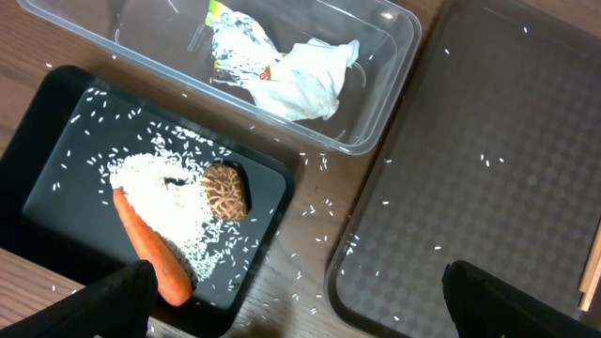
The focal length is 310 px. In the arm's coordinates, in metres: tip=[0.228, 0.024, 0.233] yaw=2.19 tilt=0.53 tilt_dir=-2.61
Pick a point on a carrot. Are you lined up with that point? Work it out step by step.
Carrot: pixel (153, 252)
Spot straight below the gripper: (290, 215)
Gap right in the picture ~ -0.139 m
Gap up in the picture ~ -0.037 m
Picture right, in the arm's axes = (cos(yaw), sin(yaw)) = (cos(2.19), sin(2.19)) = (-0.580, 0.814)
Picture up, in the arm's axes = (-sin(yaw), cos(yaw)) = (-0.814, -0.580)
Move = gap right * picture right + gap up * picture up = -0.139 * (-0.580, 0.814) + (-0.037) * (-0.814, -0.580) = (0.111, -0.092) m
New position = tip + move = (0.228, 0.024) + (0.111, -0.092) = (0.339, -0.068) m
Length of the move = sqrt(0.111**2 + (-0.092)**2) = 0.144 m
Lined up (within 0.02 m)? 0.144 >= 0.02, so no
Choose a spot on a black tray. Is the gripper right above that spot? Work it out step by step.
Black tray: pixel (63, 231)
Spot straight below the gripper: (290, 215)
Gap right in the picture ~ -0.248 m
Gap up in the picture ~ -0.020 m
Picture right, in the arm's axes = (cos(yaw), sin(yaw)) = (cos(2.19), sin(2.19)) = (-0.580, 0.814)
Picture up, in the arm's axes = (-sin(yaw), cos(yaw)) = (-0.814, -0.580)
Move = gap right * picture right + gap up * picture up = -0.248 * (-0.580, 0.814) + (-0.020) * (-0.814, -0.580) = (0.160, -0.190) m
New position = tip + move = (0.228, 0.024) + (0.160, -0.190) = (0.388, -0.166) m
Length of the move = sqrt(0.160**2 + (-0.190)**2) = 0.248 m
Lined up (within 0.02 m)? 0.248 >= 0.02, so no
